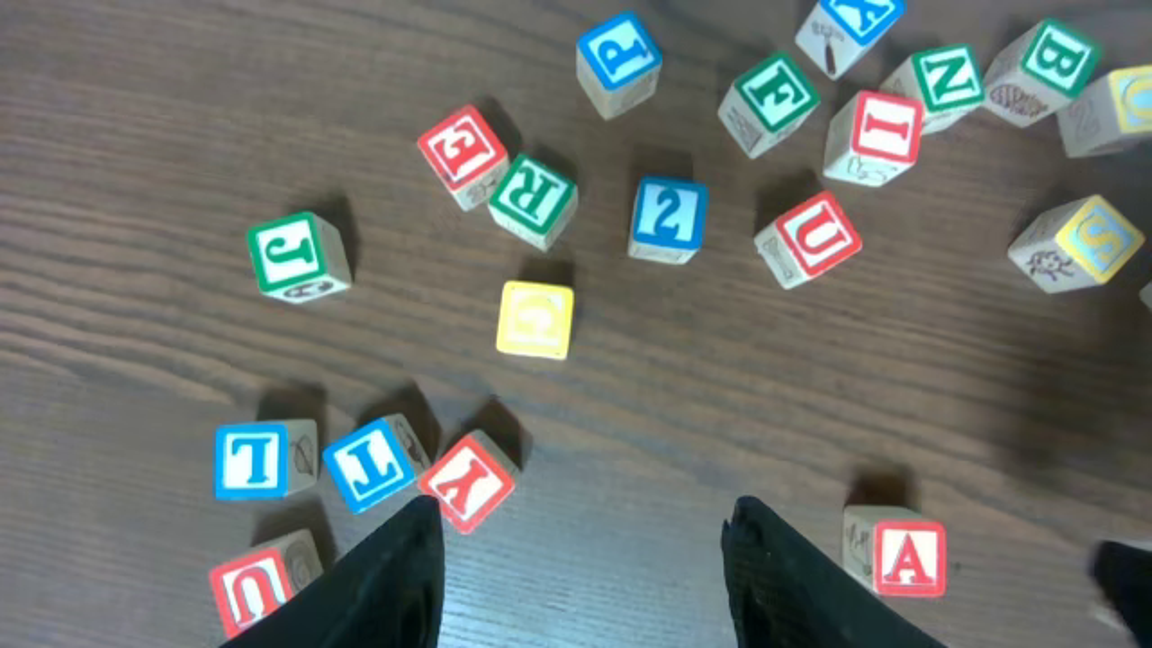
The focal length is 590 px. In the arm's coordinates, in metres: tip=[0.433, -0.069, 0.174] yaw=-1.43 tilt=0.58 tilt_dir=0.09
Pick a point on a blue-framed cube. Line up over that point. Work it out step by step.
Blue-framed cube: at (265, 450)
Spot straight below the gripper: (563, 444)
Offset right in the image ≈ -0.124 m
Offset up in the image ≈ -0.003 m
Image right, in the arm's axes = (cos(yaw), sin(yaw)) = (cos(-1.43), sin(-1.43)) = (0.140, -0.990)
Image up, in the arm's axes = (-sin(yaw), cos(yaw)) = (0.990, 0.140)
Move = offset right * image right + offset up * image up = -0.124 * (0.140, -0.990) + (-0.003) * (0.990, 0.140) = (-0.020, 0.122) m
New position = tip + move = (0.433, -0.069) + (-0.020, 0.122) = (0.413, 0.053) m
Length of the move = sqrt((-0.020)^2 + 0.122^2) = 0.124 m
Lined up to begin with (within 0.02 m)? 0.124 >= 0.02, so no
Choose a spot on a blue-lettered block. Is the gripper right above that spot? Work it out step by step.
Blue-lettered block: at (670, 209)
Spot straight below the gripper: (563, 444)
Offset right in the image ≈ 0.045 m
Offset up in the image ≈ 0.103 m
Image right, in the arm's axes = (cos(yaw), sin(yaw)) = (cos(-1.43), sin(-1.43)) = (0.140, -0.990)
Image up, in the arm's axes = (-sin(yaw), cos(yaw)) = (0.990, 0.140)
Move = offset right * image right + offset up * image up = 0.045 * (0.140, -0.990) + 0.103 * (0.990, 0.140) = (0.108, -0.030) m
New position = tip + move = (0.433, -0.069) + (0.108, -0.030) = (0.541, -0.099) m
Length of the move = sqrt(0.108^2 + (-0.030)^2) = 0.112 m
Lined up (within 0.02 m)? 0.112 >= 0.02, so no
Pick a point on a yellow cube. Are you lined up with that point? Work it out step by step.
Yellow cube: at (533, 332)
Spot straight below the gripper: (563, 444)
Offset right in the image ≈ -0.013 m
Offset up in the image ≈ 0.048 m
Image right, in the arm's axes = (cos(yaw), sin(yaw)) = (cos(-1.43), sin(-1.43)) = (0.140, -0.990)
Image up, in the arm's axes = (-sin(yaw), cos(yaw)) = (0.990, 0.140)
Move = offset right * image right + offset up * image up = -0.013 * (0.140, -0.990) + 0.048 * (0.990, 0.140) = (0.046, 0.020) m
New position = tip + move = (0.433, -0.069) + (0.046, 0.020) = (0.479, -0.049) m
Length of the move = sqrt(0.046^2 + 0.020^2) = 0.050 m
Lined up (within 0.02 m)? 0.050 >= 0.02, so no
